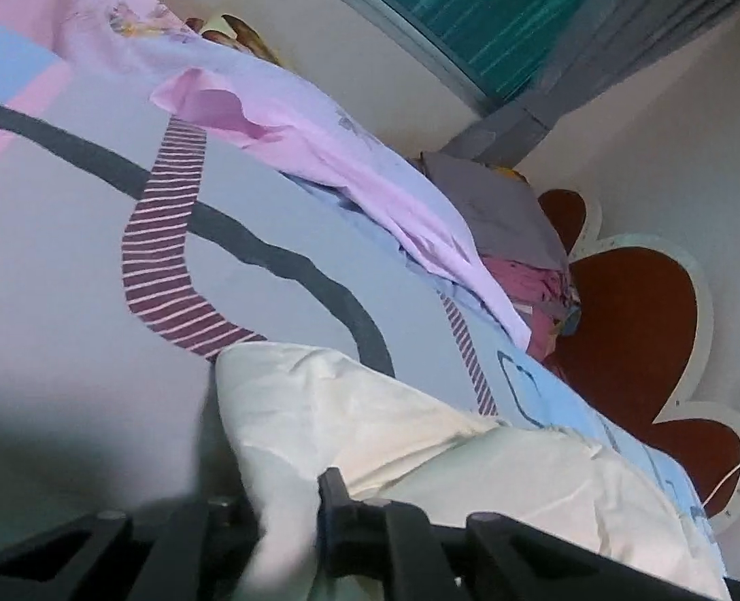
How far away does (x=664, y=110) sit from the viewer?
1756 millimetres

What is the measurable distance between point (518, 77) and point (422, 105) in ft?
1.350

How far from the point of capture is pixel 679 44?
5.208 feet

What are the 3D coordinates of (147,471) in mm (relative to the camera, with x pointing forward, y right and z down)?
(125, -61, 46)

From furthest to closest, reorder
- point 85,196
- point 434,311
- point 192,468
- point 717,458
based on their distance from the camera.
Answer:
point 717,458 → point 434,311 → point 85,196 → point 192,468

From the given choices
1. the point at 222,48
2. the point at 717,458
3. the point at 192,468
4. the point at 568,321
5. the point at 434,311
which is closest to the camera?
the point at 192,468

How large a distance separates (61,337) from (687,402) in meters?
1.549

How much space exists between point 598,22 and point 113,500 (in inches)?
75.84

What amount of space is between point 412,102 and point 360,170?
4.275 feet

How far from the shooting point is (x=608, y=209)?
1.793 meters

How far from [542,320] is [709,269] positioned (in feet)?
2.139

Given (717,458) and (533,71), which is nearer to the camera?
(717,458)

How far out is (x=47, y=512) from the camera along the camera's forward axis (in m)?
0.094

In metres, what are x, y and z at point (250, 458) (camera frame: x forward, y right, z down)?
(0.130, -0.032, 0.042)

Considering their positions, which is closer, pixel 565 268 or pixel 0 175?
pixel 0 175

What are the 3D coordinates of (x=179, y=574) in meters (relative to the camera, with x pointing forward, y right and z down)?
(0.068, -0.029, 0.043)

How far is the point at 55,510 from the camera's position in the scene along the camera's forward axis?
0.096m

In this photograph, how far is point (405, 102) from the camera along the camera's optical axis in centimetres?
166.9

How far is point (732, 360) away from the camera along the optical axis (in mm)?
1242

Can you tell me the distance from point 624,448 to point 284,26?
4.636 feet

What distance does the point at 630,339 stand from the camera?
1469mm

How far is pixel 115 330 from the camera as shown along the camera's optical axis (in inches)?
5.79

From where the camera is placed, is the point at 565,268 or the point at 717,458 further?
the point at 565,268
